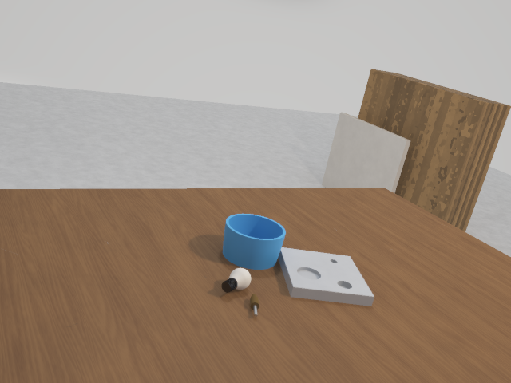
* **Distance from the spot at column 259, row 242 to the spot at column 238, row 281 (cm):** 7.3
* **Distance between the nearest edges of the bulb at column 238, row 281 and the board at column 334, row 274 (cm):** 5.2
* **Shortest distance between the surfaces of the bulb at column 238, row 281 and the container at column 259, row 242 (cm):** 4.0
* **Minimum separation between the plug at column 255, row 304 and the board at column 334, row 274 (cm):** 4.9
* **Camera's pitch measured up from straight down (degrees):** 71
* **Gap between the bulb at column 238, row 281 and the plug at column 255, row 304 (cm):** 1.4
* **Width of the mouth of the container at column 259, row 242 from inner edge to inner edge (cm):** 7.5
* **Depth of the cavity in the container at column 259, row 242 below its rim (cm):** 4.0
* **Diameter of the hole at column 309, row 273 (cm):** 3.2
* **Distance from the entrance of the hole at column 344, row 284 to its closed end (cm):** 0.7
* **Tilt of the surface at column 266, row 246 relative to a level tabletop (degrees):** 87
